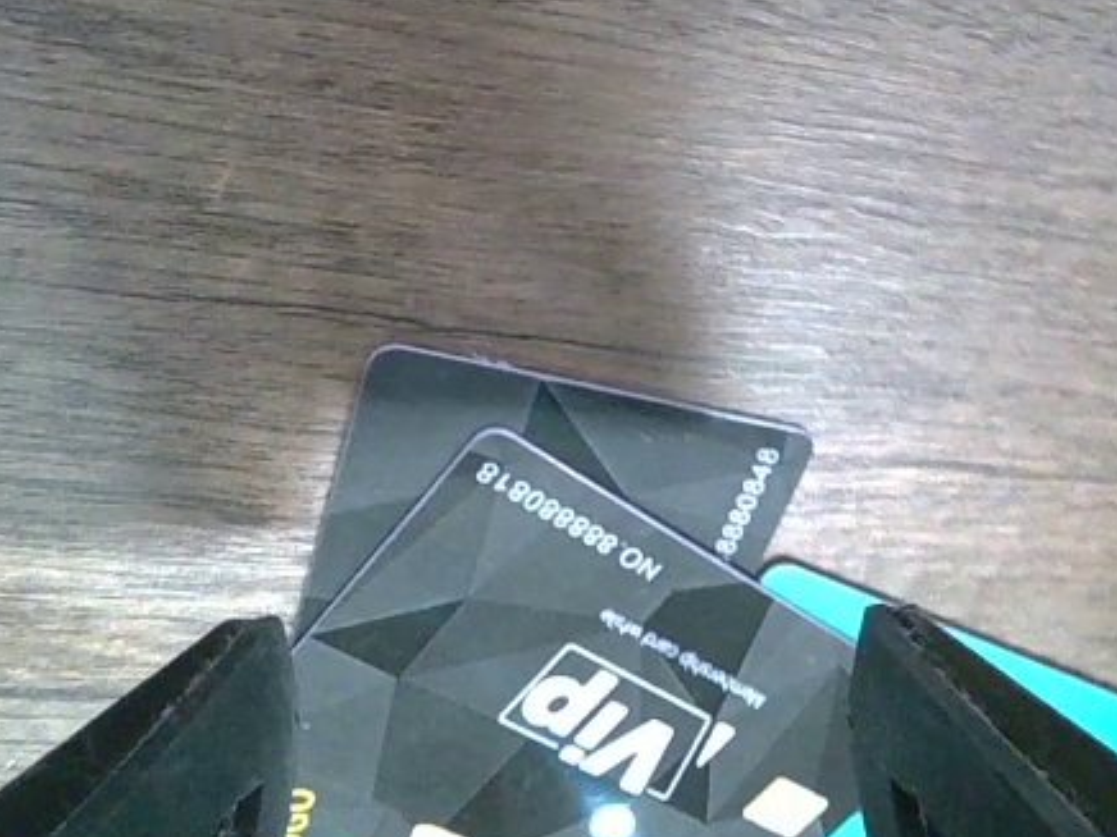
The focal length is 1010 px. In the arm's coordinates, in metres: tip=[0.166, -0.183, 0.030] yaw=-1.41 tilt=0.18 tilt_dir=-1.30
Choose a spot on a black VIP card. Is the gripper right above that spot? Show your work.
Black VIP card: at (562, 710)
Where the gripper would land: (536, 517)
Offset right in the image ≈ 0.003 m
Offset up in the image ≈ -0.032 m
Image right, in the arm's axes = (cos(yaw), sin(yaw)) = (cos(-1.41), sin(-1.41)) = (0.160, -0.987)
Image up, in the arm's axes = (-sin(yaw), cos(yaw)) = (0.987, 0.160)
Move = offset right × image right + offset up × image up = 0.003 × (0.160, -0.987) + (-0.032) × (0.987, 0.160) = (-0.031, -0.008) m
Target = tip + move = (0.166, -0.183) + (-0.031, -0.008) = (0.135, -0.191) m
Distance to move = √((-0.031)² + (-0.008)²) = 0.032 m
Lined up (within 0.02 m)? 0.032 ≥ 0.02, so no
